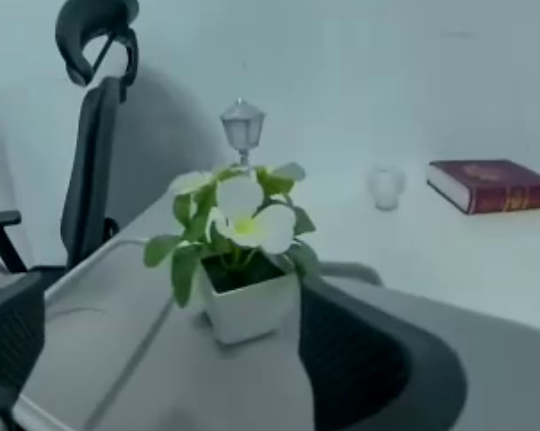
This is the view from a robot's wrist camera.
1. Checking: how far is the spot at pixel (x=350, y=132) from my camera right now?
57.4 centimetres.
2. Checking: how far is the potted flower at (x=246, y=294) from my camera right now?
18.9 centimetres.
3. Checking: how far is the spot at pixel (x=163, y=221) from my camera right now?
40.9 centimetres.
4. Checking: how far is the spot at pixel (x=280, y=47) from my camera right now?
50.9 centimetres.
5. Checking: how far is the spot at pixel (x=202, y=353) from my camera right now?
20.5 centimetres.
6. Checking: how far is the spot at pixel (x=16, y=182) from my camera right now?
74.5 centimetres.
